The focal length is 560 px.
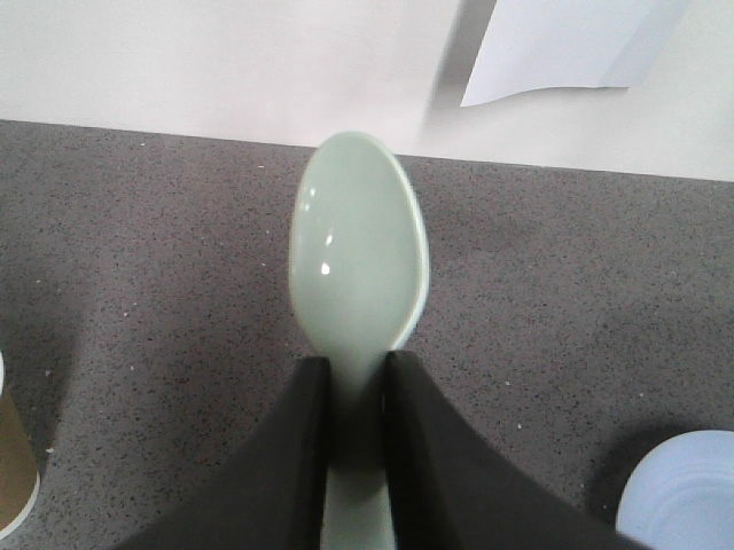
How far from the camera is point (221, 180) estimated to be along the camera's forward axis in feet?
1.703

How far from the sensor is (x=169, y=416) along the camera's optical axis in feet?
1.230

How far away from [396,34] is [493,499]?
46.9cm

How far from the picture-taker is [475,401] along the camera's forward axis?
0.421 meters

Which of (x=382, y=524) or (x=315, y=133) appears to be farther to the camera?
(x=315, y=133)

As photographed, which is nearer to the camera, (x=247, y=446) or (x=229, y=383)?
(x=247, y=446)

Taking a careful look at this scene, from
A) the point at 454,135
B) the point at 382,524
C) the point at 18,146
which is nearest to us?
the point at 382,524

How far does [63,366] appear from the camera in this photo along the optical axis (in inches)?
15.14

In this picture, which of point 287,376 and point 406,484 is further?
point 287,376

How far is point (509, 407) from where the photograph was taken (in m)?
0.422

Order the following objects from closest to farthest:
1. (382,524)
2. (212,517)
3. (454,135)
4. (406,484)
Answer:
(212,517) → (406,484) → (382,524) → (454,135)

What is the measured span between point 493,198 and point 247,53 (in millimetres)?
273

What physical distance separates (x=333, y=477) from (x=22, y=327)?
363 millimetres

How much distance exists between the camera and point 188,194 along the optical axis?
50.2 centimetres

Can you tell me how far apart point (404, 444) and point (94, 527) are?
1.010ft

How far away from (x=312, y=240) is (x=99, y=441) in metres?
0.296

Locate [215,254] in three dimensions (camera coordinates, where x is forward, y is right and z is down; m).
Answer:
(0.465, -0.113, 0.003)

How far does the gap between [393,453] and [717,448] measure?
0.402m

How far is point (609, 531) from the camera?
62 millimetres

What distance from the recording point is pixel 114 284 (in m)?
0.431

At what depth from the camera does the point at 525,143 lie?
592 mm

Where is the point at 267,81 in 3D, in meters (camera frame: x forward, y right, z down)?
(0.512, -0.077, -0.153)

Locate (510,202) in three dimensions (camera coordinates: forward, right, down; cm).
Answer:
(57.0, 15.9, -5.0)
